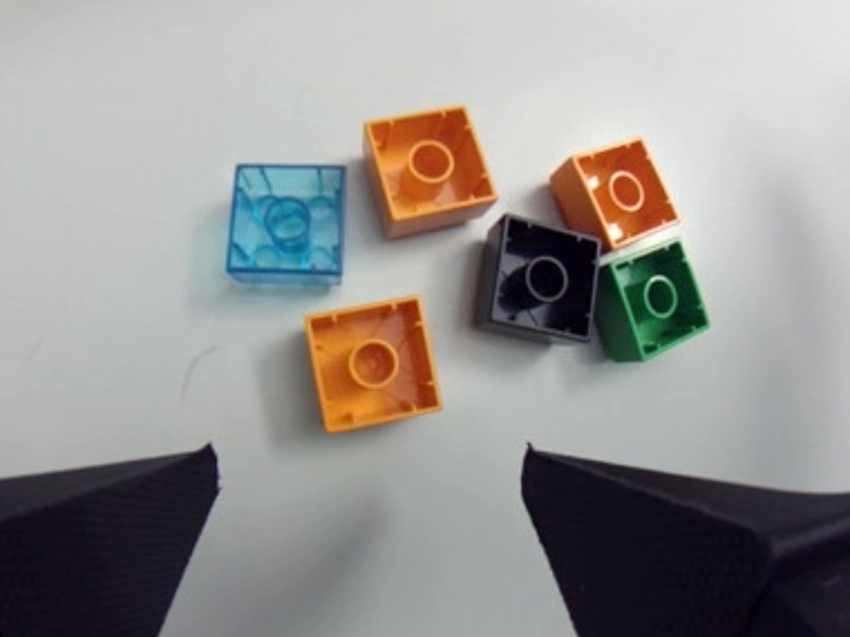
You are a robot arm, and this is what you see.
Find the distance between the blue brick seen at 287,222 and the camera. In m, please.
0.14 m
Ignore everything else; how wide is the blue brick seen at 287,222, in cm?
3 cm
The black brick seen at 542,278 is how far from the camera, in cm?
15 cm
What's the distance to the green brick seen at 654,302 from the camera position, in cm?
15 cm
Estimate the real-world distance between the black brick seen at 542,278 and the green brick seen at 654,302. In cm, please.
4 cm
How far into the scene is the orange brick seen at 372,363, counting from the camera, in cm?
14 cm
